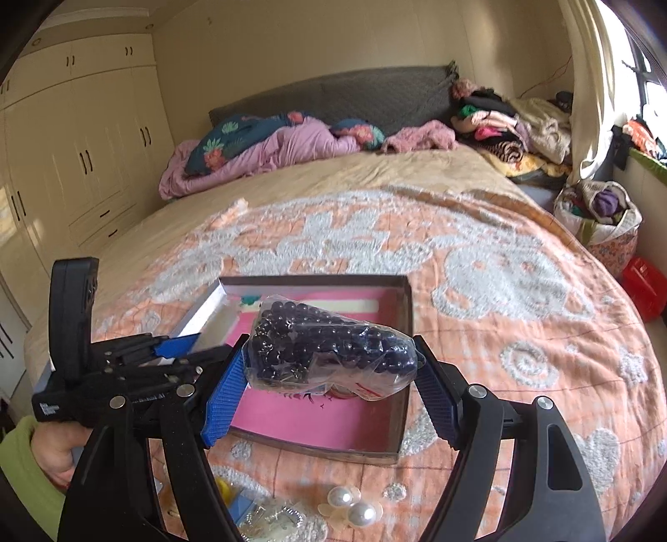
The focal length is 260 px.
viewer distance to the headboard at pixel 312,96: 65.8 in
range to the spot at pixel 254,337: 4.2 in
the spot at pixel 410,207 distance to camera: 23.5 in
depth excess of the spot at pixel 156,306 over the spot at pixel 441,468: 9.9 in
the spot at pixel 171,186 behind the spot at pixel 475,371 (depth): 46.1 in
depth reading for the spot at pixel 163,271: 22.0 in
